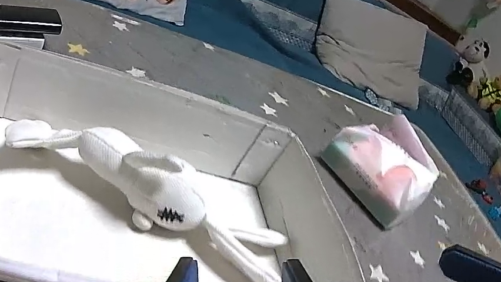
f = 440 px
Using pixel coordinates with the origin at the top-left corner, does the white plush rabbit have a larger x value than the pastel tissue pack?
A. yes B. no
B. no
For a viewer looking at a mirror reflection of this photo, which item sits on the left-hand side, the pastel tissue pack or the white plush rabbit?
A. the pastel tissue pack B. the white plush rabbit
A. the pastel tissue pack
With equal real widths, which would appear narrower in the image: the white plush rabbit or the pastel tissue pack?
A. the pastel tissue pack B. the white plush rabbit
A. the pastel tissue pack
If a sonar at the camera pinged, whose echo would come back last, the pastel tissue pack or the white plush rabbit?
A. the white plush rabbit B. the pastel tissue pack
B. the pastel tissue pack
